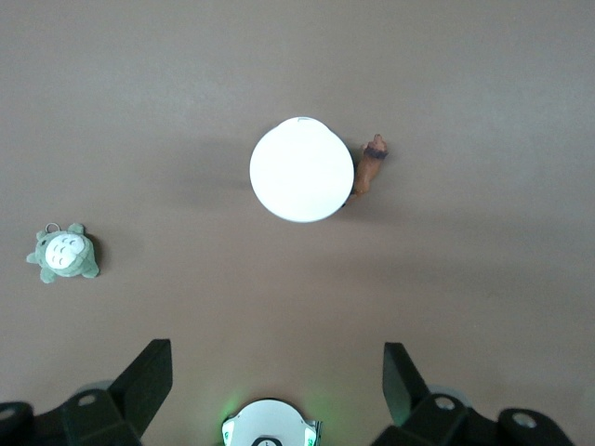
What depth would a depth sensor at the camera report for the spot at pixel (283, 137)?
39.6 centimeters
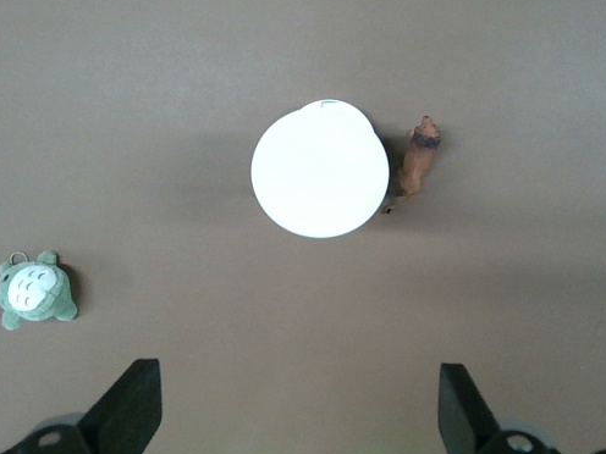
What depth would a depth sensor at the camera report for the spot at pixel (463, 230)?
61.3 centimeters
